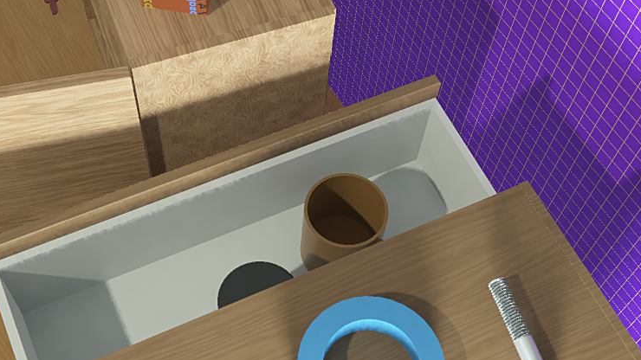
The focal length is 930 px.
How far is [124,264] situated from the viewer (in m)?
0.91

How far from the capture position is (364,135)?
91.0 cm

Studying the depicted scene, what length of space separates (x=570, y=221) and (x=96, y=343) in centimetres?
68.9

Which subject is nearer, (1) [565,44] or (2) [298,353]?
(2) [298,353]

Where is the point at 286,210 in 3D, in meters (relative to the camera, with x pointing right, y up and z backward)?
(-0.036, -0.032, -0.971)

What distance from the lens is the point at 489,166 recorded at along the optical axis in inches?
55.64

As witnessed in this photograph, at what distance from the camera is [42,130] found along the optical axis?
0.85 metres

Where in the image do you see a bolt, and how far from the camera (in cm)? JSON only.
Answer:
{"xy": [523, 340], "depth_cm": 74.7}

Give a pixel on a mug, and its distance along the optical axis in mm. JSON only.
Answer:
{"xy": [341, 219], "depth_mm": 965}

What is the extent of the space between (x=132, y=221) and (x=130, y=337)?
122 millimetres

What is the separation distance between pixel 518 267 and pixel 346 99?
3.383 ft

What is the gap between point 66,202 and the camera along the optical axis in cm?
96.7

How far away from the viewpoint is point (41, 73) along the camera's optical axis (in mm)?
1223

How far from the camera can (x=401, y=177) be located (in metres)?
1.00

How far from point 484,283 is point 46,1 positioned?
2.572ft

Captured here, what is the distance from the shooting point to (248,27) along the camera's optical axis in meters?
0.85

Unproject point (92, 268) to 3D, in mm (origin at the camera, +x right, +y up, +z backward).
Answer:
(-216, -84, -885)
